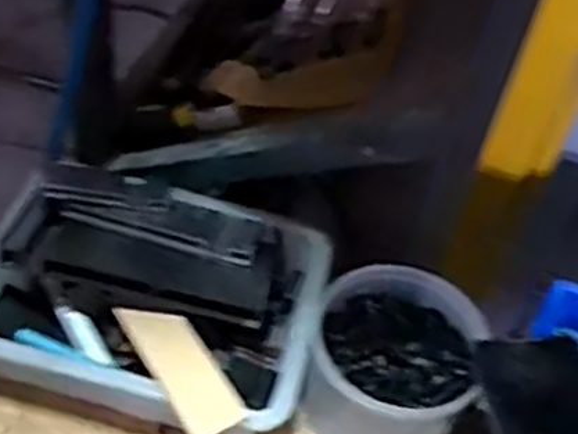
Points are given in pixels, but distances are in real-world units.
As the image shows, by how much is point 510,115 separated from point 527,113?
1.3cm

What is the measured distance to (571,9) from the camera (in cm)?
67.4

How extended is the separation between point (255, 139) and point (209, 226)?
72 mm

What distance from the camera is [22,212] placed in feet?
2.200

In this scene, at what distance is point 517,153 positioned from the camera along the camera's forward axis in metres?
0.775

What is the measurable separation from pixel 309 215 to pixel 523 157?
0.192m

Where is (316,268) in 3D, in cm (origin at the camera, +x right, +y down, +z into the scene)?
(2.0, 3.7, 68.6)

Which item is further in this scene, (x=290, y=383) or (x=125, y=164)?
(x=125, y=164)

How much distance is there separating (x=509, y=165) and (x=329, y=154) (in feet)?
0.728

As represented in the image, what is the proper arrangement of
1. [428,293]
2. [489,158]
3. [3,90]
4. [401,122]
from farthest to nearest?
[3,90]
[489,158]
[428,293]
[401,122]

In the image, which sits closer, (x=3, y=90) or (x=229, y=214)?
(x=229, y=214)

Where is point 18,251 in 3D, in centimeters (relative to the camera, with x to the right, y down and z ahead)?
(-18.4, 2.4, 63.0)

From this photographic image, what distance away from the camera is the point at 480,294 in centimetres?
88.1

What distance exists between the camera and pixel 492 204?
2.679ft

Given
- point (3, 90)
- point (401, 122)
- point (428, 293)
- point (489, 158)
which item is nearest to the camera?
point (401, 122)

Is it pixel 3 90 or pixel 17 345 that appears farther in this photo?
pixel 3 90

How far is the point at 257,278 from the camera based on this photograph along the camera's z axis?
2.150ft

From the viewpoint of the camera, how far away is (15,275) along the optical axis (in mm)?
653

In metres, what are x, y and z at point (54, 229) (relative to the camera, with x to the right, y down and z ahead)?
(-0.166, 0.009, 0.656)

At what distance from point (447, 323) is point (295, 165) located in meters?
0.154

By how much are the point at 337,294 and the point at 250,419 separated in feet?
0.394

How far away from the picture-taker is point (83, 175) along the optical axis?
0.726 metres

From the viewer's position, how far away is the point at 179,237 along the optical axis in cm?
67.7
